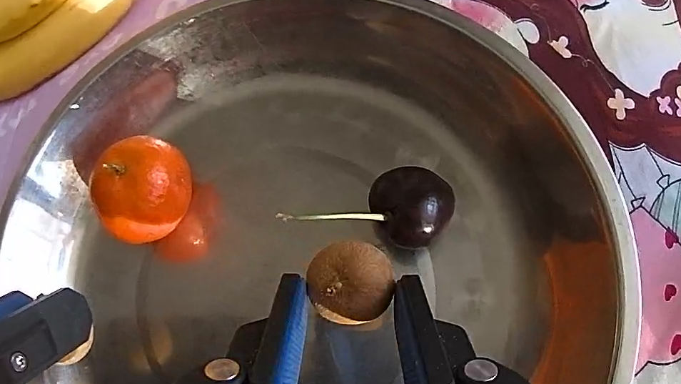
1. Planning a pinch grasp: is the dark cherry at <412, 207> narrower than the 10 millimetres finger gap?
no
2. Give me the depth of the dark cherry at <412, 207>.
It's 136 millimetres away.
